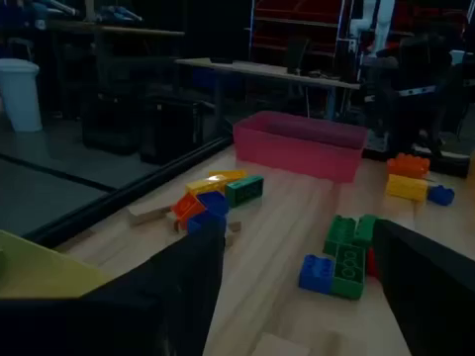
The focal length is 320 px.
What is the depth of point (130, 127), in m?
2.729
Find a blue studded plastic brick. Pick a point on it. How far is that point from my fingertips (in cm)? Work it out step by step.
Where the fingertips would meet: pixel (304, 237), depth ≈ 11.0 cm
Blue studded plastic brick: pixel (317, 271), depth ≈ 33.0 cm
Forward = object depth − fingertip depth = 33.0 − 11.0 = 22.0 cm
Right of the fingertips ≈ 3.4 cm
Down from the fingertips ≈ 7.4 cm
Straight-line distance = √(forward² + right² + down²) = √(22.0² + 3.4² + 7.4²) = 23.5 cm
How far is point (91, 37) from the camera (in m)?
3.247
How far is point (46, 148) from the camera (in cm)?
271.9
